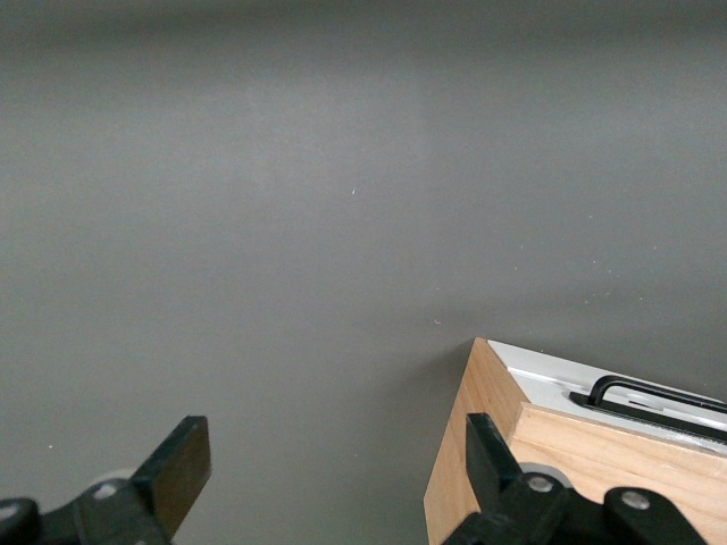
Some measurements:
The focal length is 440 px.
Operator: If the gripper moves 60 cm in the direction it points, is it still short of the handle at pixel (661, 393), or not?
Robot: no
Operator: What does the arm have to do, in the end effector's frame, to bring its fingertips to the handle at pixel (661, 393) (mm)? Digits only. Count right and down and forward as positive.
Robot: 303, 77, 265
